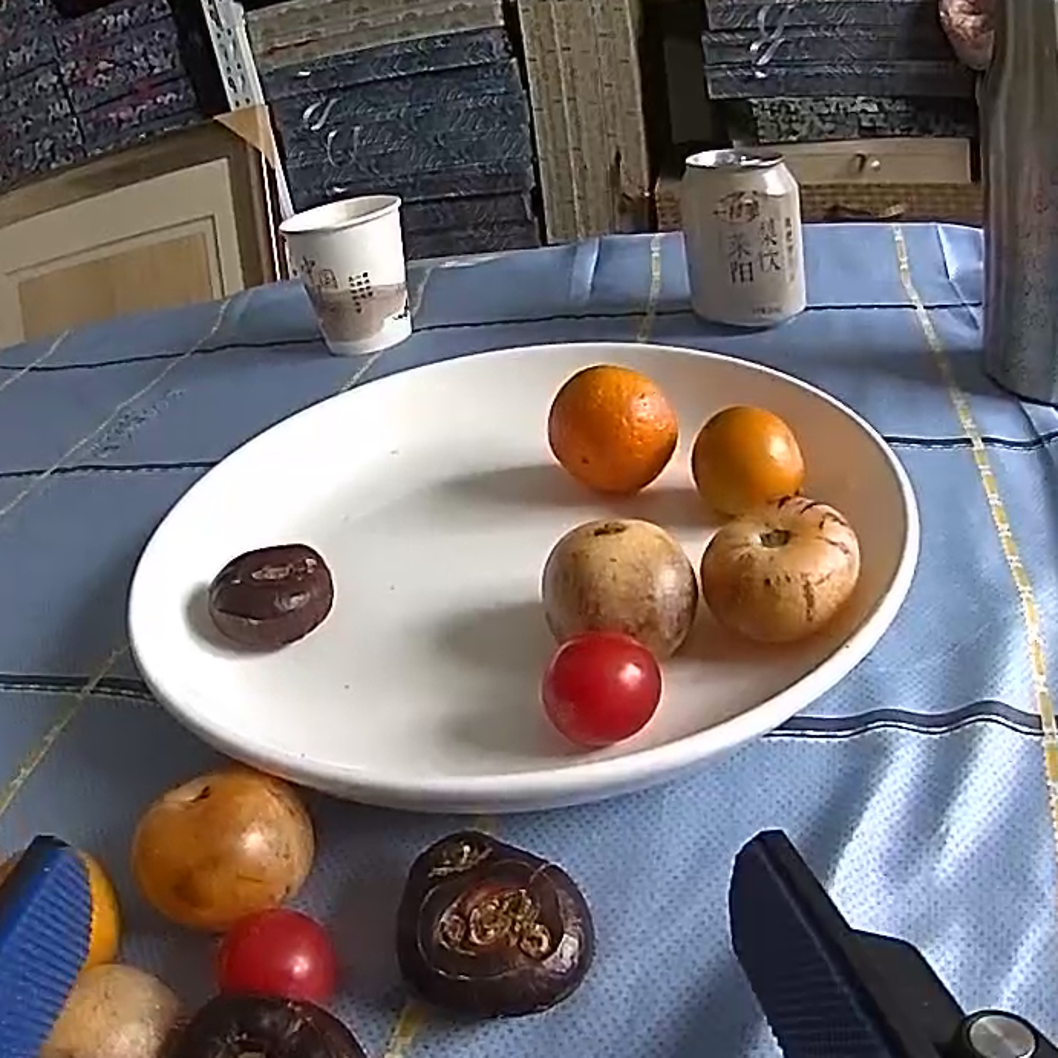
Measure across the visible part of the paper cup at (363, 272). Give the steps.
Actual size ≈ 5.9 cm
Endpoints: (307, 291), (403, 260)
Apparent size = √((403 − 307)² + (291 − 260)²) = 101 px
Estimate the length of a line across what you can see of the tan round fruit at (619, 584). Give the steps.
Actual size ≈ 4.3 cm
Endpoints: (544, 572), (697, 597)
Apparent size = √((697 − 544)² + (597 − 572)²) = 155 px
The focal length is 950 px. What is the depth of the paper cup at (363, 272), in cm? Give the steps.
Depth = focal length × actual size / apparent size = 950 × 5.9 / 101 = 55.5 cm
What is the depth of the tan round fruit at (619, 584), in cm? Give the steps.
Depth = focal length × actual size / apparent size = 950 × 4.3 / 155 = 26.4 cm
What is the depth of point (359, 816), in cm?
25.4
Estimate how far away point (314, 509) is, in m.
0.377
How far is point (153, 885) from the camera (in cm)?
21.4
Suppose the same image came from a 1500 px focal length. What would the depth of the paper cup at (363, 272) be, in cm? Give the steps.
Depth = focal length × actual size / apparent size = 1500 × 5.9 / 101 = 87.6 cm
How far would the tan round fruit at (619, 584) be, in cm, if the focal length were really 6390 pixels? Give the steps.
Depth = focal length × actual size / apparent size = 6390 × 4.3 / 155 = 177.3 cm
